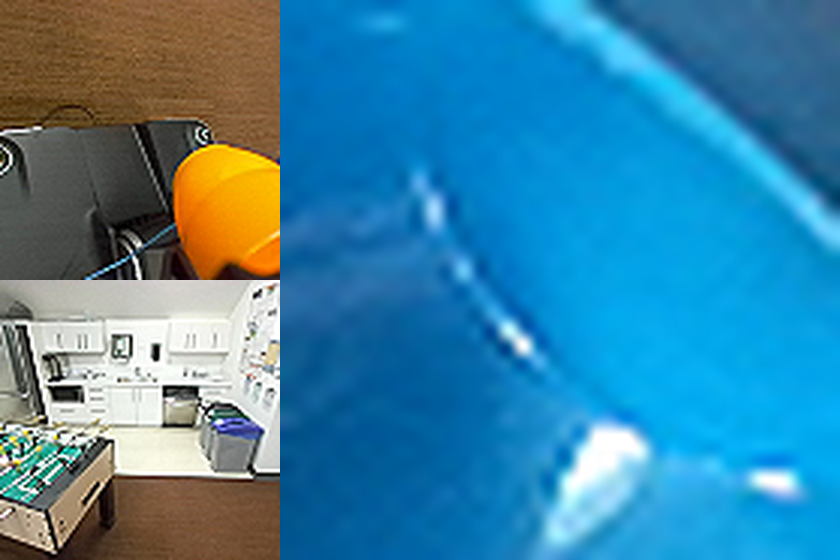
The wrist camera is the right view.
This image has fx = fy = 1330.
Euclidean point column 714, row 317–the blue bowl at column 420, row 361 (metres): 0.05
the blue bowl at column 420, row 361 distance from viewpoint (metres): 0.21
point column 655, row 419 z distance from camera (metres): 0.21
greater camera distance (point column 684, row 479, point column 833, row 36): point column 684, row 479
